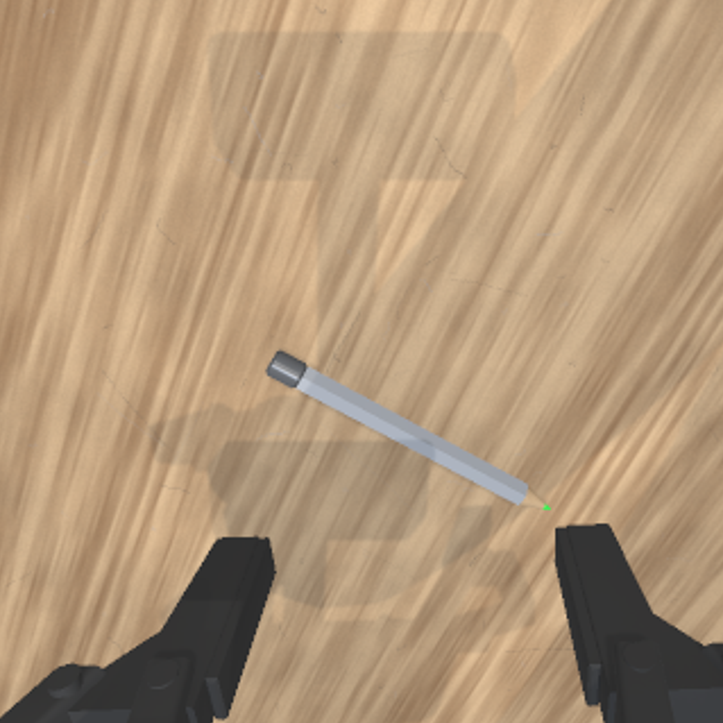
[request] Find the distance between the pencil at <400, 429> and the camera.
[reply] 8.1 inches
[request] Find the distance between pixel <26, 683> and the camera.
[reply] 11.3 inches
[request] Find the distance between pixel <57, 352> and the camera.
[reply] 8.6 inches
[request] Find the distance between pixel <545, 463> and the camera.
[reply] 8.4 inches
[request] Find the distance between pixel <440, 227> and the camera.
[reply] 7.2 inches
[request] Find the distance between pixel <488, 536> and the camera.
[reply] 9.0 inches
